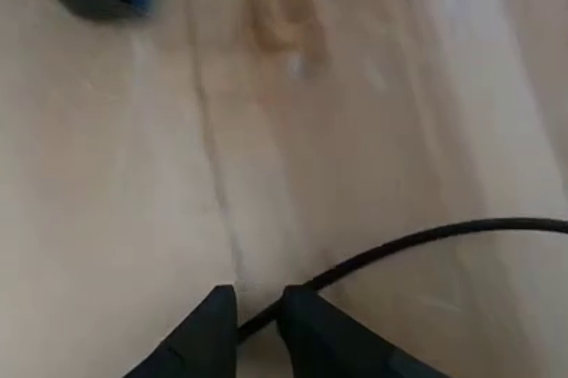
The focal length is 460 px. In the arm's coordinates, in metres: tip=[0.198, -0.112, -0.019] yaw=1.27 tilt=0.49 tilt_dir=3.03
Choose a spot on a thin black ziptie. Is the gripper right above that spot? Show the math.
Thin black ziptie: pixel (449, 231)
Where the gripper would land: (268, 313)
Error right in the image ~ 0.038 m
Error up in the image ~ 0.018 m
Image right, in the arm's axes = (cos(yaw), sin(yaw)) = (cos(1.27), sin(1.27)) = (0.296, 0.955)
Image up, in the arm's axes = (-sin(yaw), cos(yaw)) = (-0.955, 0.296)
Move = error right * image right + error up * image up = 0.038 * (0.296, 0.955) + 0.018 * (-0.955, 0.296) = (-0.006, 0.042) m
New position = tip + move = (0.198, -0.112) + (-0.006, 0.042) = (0.192, -0.070) m
Length of the move = sqrt((-0.006)**2 + 0.042**2) = 0.042 m
Lined up (within 0.02 m)? 0.042 >= 0.02, so no
